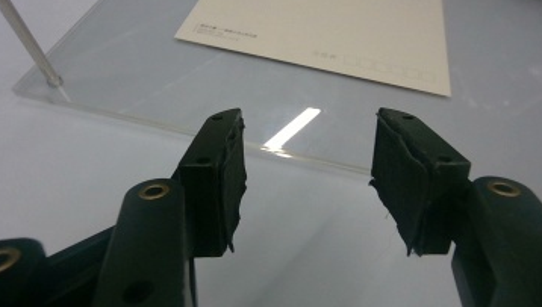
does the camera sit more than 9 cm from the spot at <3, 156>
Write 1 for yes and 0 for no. 1
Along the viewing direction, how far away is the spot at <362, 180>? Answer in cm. Depth: 16.7 cm.
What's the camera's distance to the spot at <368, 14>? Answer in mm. About 250 mm.
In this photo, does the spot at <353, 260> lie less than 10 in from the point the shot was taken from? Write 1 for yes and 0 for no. 1
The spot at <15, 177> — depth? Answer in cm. Approximately 16.0 cm.
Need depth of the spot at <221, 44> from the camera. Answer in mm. 220 mm or so.
